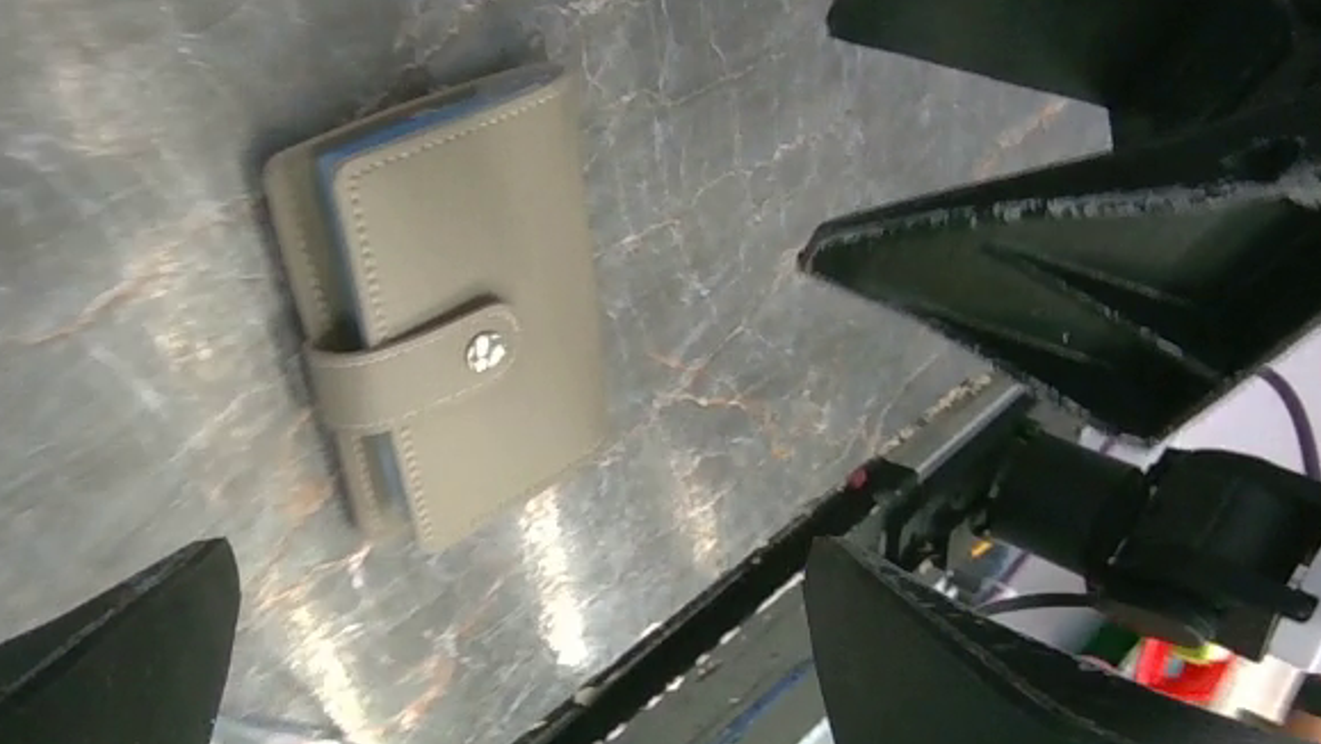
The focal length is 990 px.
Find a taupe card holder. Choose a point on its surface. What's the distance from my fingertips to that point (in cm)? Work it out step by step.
Where the fingertips would meet: pixel (518, 553), depth ≈ 14.9 cm
Taupe card holder: pixel (432, 211), depth ≈ 21.5 cm
Ahead = object depth - fingertip depth = 21.5 - 14.9 = 6.6 cm
Right of the fingertips ≈ -2.0 cm
Down from the fingertips ≈ -6.6 cm
Straight-line distance = √(ahead² + right² + down²) = √(6.6² + (-2.0)² + (-6.6)²) = 9.5 cm
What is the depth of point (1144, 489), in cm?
47.2
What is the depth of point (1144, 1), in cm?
23.3
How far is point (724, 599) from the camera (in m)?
0.409
